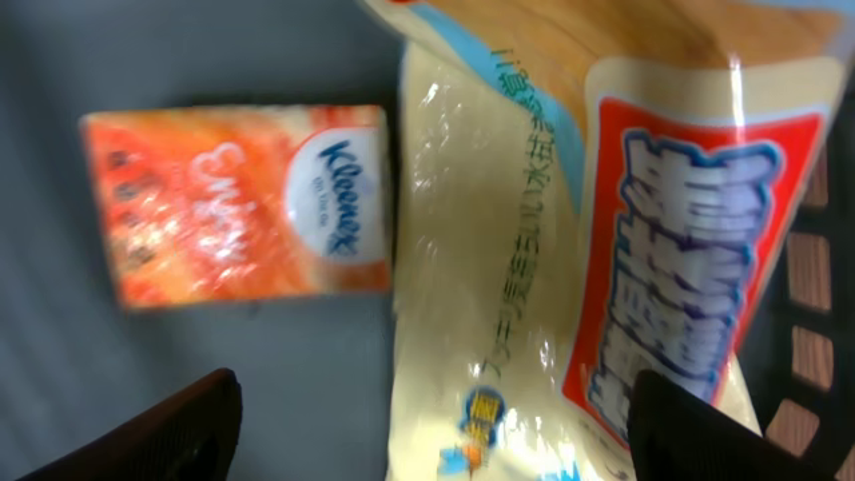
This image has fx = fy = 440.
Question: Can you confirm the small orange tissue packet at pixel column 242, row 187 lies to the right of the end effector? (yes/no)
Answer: no

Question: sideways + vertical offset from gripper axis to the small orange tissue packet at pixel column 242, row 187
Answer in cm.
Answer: 4.8 centimeters to the left, 3.5 centimeters up

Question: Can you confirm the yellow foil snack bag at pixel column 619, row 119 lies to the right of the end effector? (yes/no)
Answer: yes

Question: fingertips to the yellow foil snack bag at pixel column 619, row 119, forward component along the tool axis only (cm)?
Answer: 1.3 centimeters

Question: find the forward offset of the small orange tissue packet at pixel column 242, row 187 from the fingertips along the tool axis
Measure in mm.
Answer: 36 millimeters

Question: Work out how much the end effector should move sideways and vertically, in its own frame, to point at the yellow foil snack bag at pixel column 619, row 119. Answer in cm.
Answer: 3.7 centimeters to the right, 5.7 centimeters up

